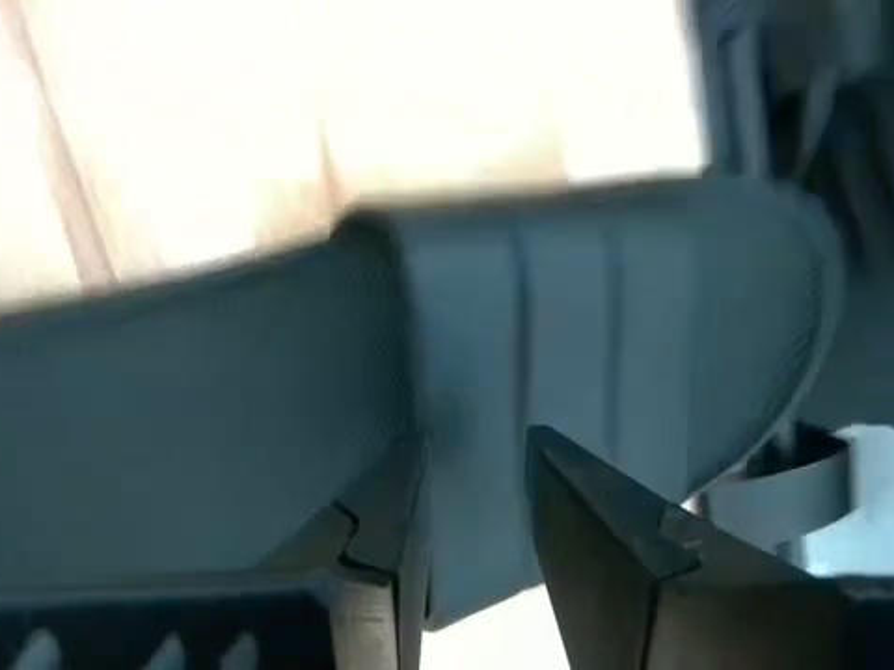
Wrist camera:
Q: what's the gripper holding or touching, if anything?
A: Can't tell if it's touching the grey-blue fabric-like object
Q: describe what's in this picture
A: A blurry close-up of a large grey-blue, fabric-looking object with a rounded end and vertical seams, with dark gripper jaws in front and a bright, wood-like surface behind.
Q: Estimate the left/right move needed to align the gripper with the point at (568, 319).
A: 1.1 in to the right
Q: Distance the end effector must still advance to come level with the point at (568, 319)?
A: 2.0 in
